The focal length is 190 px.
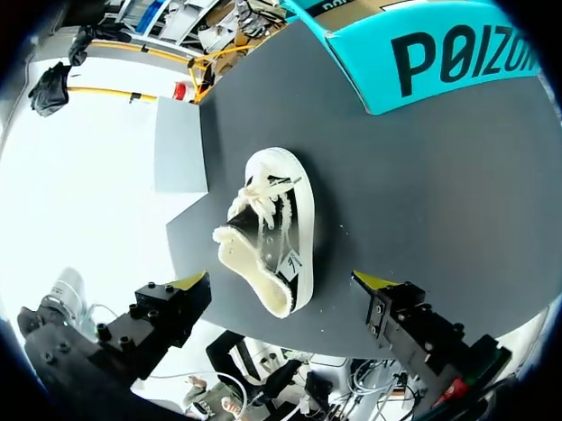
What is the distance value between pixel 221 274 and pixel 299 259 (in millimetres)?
267

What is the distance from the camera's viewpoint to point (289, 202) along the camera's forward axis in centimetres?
24.6

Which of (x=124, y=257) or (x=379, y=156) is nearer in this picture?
(x=379, y=156)

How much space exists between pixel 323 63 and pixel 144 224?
5.350 ft

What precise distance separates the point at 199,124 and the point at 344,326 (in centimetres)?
58.6

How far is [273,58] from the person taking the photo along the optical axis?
302 millimetres

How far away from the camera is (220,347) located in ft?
3.94

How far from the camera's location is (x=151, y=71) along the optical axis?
1.25 metres

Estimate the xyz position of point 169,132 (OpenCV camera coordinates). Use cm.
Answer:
(-28.0, -19.3, 38.6)

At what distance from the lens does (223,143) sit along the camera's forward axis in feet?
1.32

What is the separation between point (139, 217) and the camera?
1.25 meters

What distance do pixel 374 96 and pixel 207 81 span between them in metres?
2.21

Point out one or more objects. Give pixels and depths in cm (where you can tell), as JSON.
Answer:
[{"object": "shoebox", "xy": [425, 48]}, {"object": "sneaker", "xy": [272, 233], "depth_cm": 22.9}]

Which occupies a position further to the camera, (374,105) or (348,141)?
(348,141)

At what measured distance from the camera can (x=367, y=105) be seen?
184mm

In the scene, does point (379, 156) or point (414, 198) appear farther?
point (379, 156)

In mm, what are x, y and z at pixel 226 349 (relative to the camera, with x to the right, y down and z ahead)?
(-449, 1152, 1217)

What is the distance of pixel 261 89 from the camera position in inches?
12.90
